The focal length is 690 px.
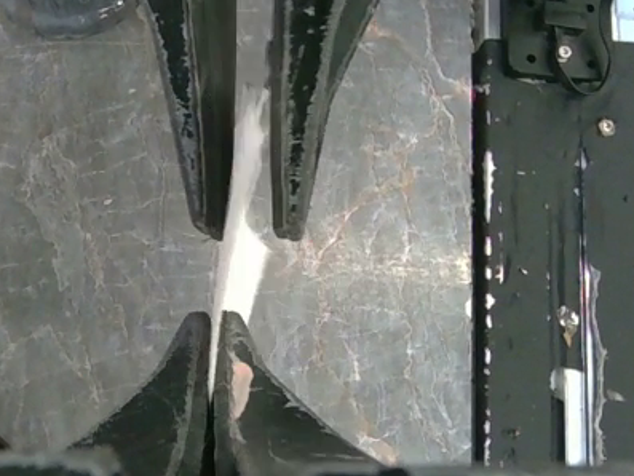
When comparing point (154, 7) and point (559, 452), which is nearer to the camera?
point (154, 7)

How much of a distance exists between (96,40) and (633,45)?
0.351 m

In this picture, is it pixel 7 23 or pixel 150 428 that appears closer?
pixel 150 428

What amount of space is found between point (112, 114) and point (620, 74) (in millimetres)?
330

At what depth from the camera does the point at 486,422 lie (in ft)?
1.378

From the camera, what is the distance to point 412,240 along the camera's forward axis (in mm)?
436

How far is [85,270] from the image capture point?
15.62 inches

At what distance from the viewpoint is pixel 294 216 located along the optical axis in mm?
126

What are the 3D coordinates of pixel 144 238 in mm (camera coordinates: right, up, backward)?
(-104, -1, -407)

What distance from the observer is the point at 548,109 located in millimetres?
467

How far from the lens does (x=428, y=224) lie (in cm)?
44.0

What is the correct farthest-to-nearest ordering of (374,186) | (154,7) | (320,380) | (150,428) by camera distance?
1. (374,186)
2. (320,380)
3. (154,7)
4. (150,428)

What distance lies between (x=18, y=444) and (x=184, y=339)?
11.99 inches

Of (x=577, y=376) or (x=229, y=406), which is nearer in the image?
(x=229, y=406)

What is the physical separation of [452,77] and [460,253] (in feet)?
0.379

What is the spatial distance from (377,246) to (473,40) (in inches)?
6.16

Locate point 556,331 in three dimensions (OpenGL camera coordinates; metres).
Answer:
(0.142, -0.056, -0.438)

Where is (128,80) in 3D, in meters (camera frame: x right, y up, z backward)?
(-0.120, 0.100, -0.425)

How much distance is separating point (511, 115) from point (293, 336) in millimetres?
201

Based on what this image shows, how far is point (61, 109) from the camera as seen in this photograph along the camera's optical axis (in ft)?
1.358

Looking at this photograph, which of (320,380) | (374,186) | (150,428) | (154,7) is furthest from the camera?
(374,186)

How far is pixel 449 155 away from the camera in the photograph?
451 mm

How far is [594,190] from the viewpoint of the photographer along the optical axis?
1.510ft
